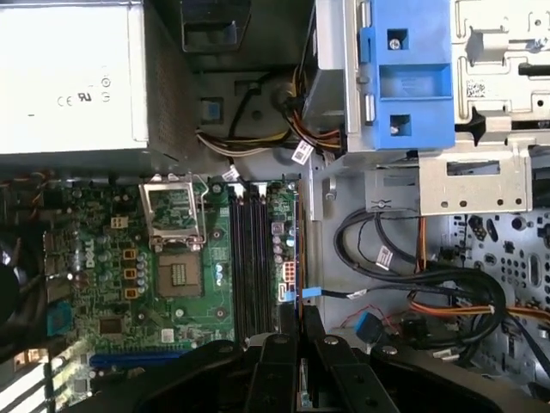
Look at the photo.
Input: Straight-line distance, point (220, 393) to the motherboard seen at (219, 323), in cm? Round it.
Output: around 23 cm
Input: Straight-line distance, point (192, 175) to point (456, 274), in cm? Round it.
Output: around 24 cm
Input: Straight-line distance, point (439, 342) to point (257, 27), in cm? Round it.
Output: around 27 cm
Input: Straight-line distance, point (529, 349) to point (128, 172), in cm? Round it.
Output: around 34 cm
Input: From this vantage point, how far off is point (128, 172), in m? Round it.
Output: around 0.29 m
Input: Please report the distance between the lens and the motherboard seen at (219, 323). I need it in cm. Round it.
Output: around 32 cm
